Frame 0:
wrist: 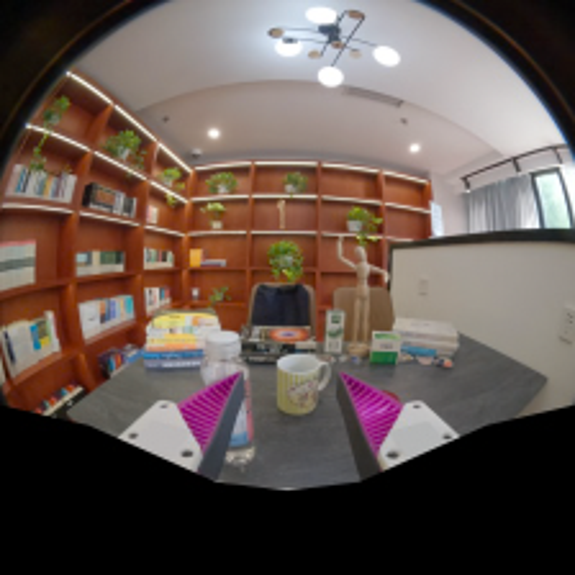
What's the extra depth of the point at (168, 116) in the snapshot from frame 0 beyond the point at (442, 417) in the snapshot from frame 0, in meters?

1.1 m.

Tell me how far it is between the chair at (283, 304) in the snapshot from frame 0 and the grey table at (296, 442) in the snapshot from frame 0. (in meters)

Best guess: 1.0 m.

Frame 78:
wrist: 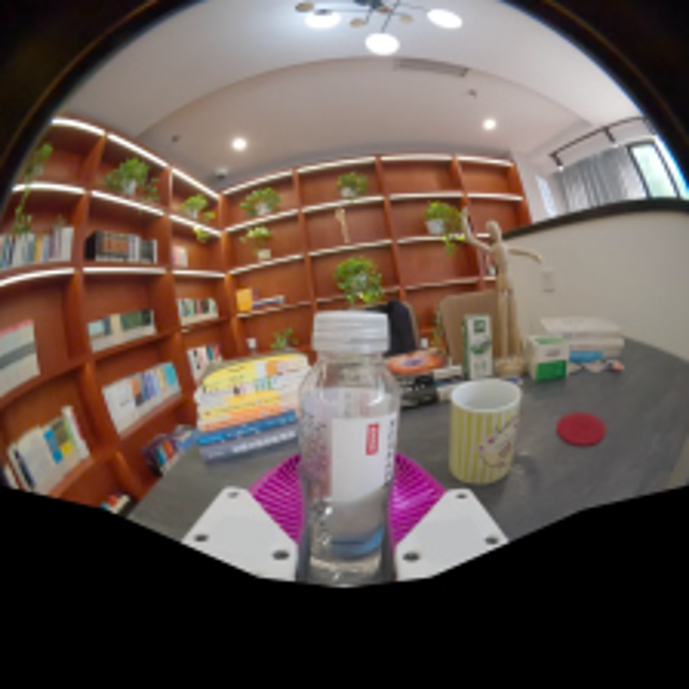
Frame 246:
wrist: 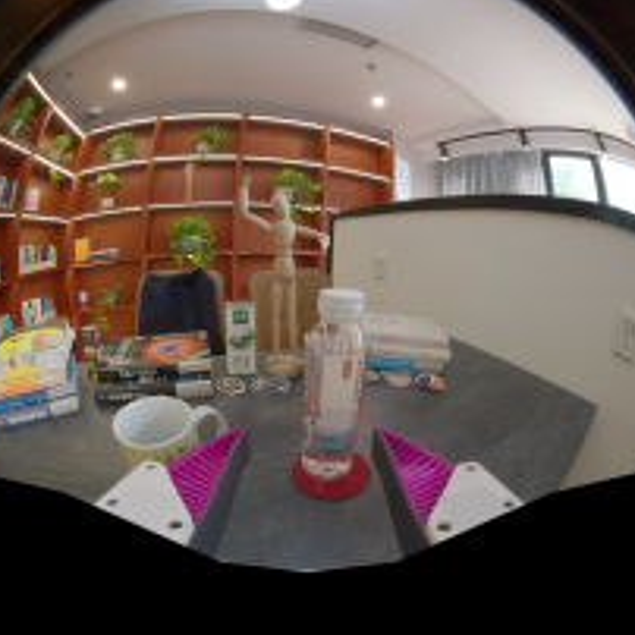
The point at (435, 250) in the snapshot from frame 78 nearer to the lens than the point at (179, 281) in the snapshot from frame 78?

nope

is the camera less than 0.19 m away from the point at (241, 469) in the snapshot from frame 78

nope

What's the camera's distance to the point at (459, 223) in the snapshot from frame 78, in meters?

Roughly 2.2 m.

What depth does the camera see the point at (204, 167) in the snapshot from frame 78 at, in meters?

Depth: 1.8 m.

